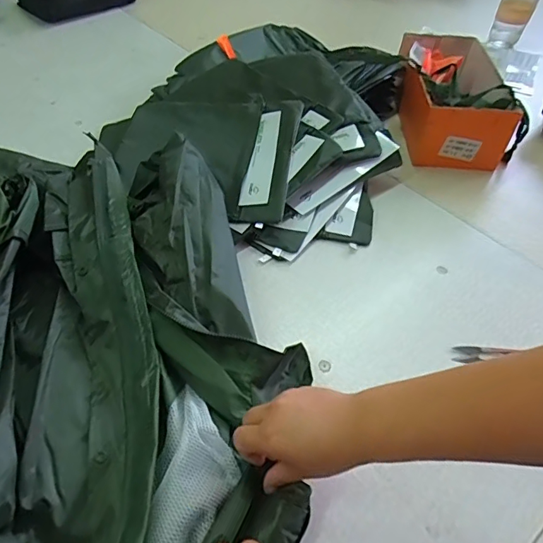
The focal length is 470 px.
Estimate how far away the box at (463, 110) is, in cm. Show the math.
Edge pixels: (461, 35), (462, 170)
True size: about 25.5 cm
Size in the image = sqrt((462 - 461)^2 + (170 - 35)^2) = 135 px
Depth = focal length * true size / size in the image = 470 * 25.5 / 135 = 88.8 cm
